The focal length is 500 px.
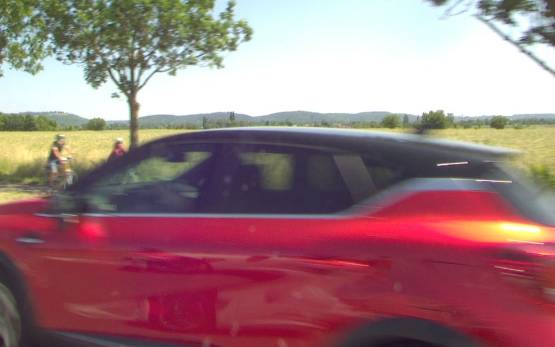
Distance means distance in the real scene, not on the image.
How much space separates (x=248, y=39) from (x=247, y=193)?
17.4 m

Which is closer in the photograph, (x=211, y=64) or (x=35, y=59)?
(x=211, y=64)

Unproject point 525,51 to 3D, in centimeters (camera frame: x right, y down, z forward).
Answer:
(595, -289, 1295)

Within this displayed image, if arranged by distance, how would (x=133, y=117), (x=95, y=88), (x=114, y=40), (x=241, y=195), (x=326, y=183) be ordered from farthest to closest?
(x=95, y=88) > (x=133, y=117) > (x=114, y=40) > (x=241, y=195) > (x=326, y=183)

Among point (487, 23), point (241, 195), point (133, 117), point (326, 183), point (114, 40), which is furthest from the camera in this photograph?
point (133, 117)

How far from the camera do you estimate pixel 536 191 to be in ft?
6.69

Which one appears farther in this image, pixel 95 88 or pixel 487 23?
pixel 95 88

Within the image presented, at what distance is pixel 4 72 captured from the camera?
95.9ft

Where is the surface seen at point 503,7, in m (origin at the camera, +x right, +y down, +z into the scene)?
(5.64, -4.07, 13.26)

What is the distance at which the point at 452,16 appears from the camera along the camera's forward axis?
14.4 m

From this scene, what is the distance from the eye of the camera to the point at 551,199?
6.78 feet

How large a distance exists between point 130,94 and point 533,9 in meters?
12.7

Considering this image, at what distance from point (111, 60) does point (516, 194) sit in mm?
18731

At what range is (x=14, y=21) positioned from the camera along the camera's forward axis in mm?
24366

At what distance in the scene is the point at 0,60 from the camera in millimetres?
27715

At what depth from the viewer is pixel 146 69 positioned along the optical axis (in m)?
18.6

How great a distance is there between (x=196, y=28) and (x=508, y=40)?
973 cm

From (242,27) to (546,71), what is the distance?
35.0 feet

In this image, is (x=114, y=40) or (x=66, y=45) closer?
(x=114, y=40)

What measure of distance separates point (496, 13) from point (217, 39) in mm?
9424

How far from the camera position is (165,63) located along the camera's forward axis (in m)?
20.3

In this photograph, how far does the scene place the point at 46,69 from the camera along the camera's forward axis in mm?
26657

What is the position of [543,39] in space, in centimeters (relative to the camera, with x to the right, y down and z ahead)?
(622, -310, 1266)
